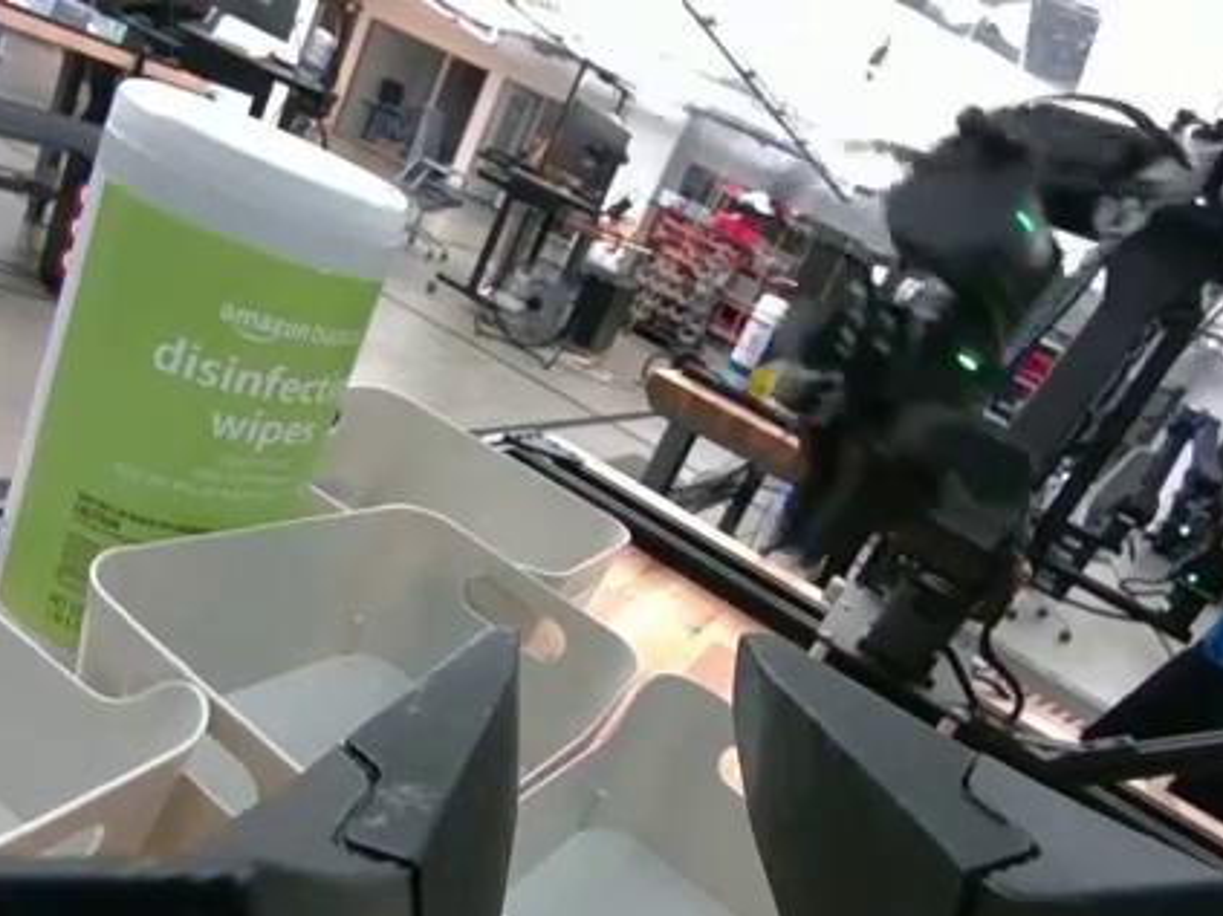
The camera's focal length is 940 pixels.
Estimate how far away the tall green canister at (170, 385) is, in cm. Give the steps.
True span ≈ 10.1 cm
Edge pixels: (44, 349), (327, 431)
Apparent span = √((327 - 44)² + (431 - 349)²) = 295 px
Depth = focal length × true span / apparent span = 940 × 10.1 / 295 = 32.2 cm
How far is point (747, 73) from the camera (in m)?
4.74
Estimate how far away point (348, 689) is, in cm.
42.9
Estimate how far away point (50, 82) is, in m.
3.49
